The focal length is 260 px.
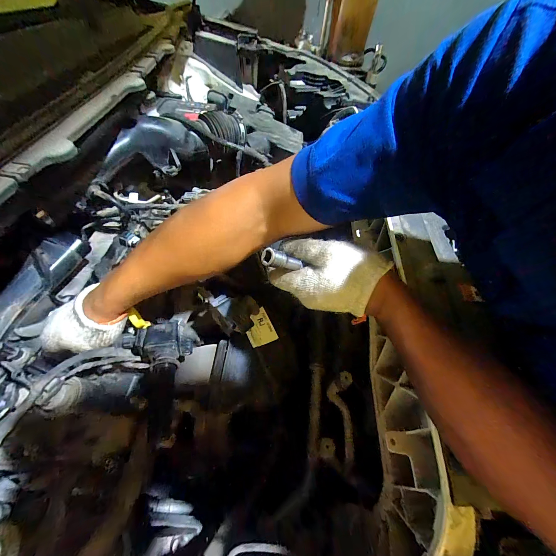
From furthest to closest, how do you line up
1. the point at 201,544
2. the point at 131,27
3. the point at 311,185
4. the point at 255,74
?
the point at 255,74 > the point at 131,27 > the point at 201,544 > the point at 311,185

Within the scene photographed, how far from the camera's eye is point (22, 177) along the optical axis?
0.880 ft

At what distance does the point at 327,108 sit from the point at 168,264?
0.793 m

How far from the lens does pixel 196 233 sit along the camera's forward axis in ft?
0.923

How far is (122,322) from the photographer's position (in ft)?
1.157

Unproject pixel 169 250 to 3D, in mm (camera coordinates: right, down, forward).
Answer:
(-121, -30, 287)

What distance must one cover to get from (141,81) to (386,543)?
715mm

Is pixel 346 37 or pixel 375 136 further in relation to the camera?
pixel 346 37

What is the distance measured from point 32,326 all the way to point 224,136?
0.507 m

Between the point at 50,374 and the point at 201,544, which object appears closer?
the point at 50,374

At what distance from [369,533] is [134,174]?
74.1cm

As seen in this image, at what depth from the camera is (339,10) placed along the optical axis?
1.510m

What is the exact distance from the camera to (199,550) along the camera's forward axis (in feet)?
1.385

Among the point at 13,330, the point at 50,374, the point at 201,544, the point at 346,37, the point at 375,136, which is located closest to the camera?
the point at 375,136

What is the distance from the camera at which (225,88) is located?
0.942 metres

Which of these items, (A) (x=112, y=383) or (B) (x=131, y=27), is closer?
(A) (x=112, y=383)

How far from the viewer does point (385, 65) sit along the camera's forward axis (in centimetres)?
161.4

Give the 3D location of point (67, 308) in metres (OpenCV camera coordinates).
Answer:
(-0.274, 0.039, 0.336)

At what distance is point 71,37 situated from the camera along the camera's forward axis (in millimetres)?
469

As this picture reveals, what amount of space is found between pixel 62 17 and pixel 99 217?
0.352 metres

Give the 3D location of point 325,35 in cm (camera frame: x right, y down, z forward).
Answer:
(29.2, -147.9, 157.5)

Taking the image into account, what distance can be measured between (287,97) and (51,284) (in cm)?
84.9

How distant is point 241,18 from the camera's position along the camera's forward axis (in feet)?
6.303
